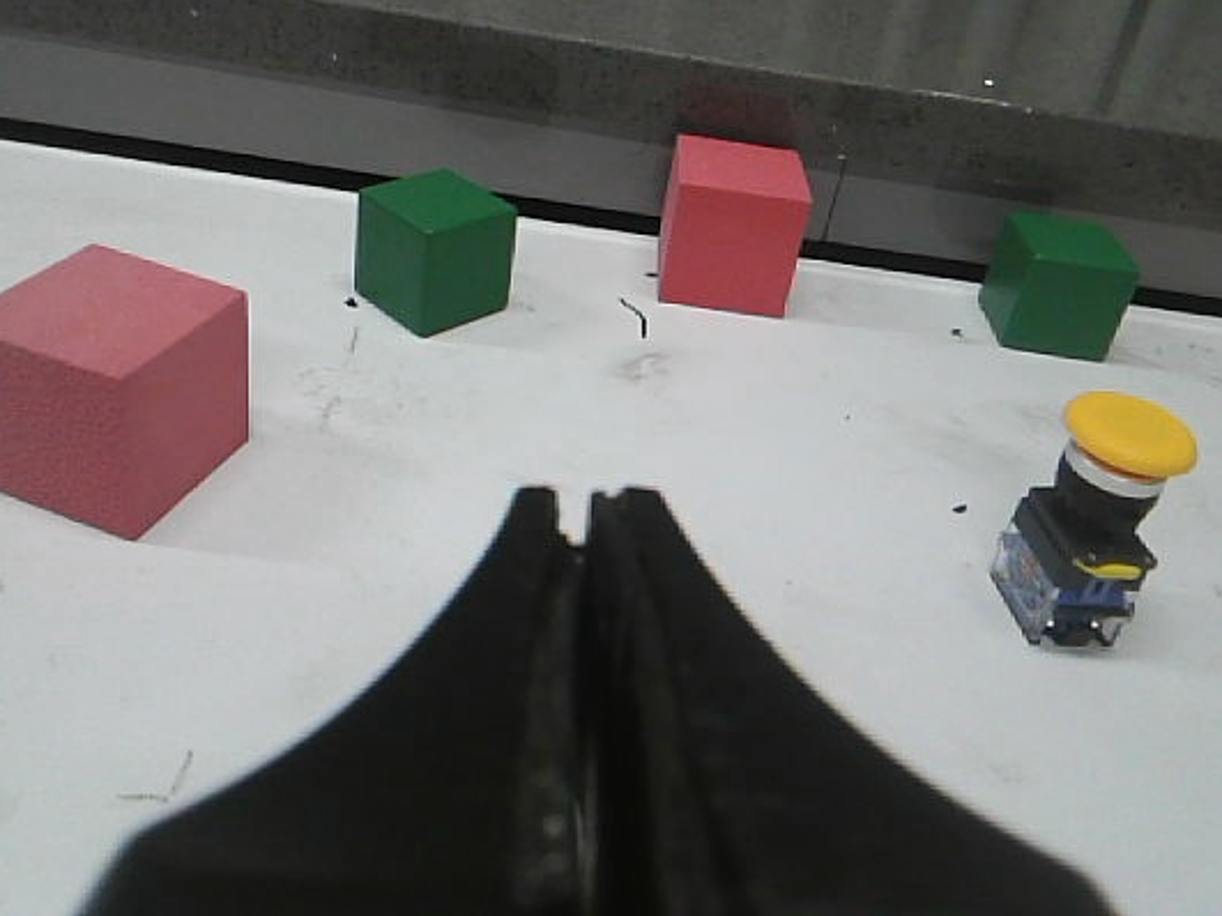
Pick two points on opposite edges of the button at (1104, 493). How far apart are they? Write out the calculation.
True size ≈ 8.3 cm
Edge pixels: (1033, 644), (1149, 401)
Apparent size = √((1149 - 1033)² + (644 - 401)²) = 269 px
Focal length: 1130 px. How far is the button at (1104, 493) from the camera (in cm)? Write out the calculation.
Distance from the camera = focal length × true size / apparent size = 1130 × 8.3 / 269 = 34.9 cm
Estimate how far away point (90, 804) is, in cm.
26.4
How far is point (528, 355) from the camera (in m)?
0.46
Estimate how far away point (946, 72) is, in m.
0.57
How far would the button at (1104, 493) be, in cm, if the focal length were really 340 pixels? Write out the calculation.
Distance from the camera = focal length × true size / apparent size = 340 × 8.3 / 269 = 10.5 cm
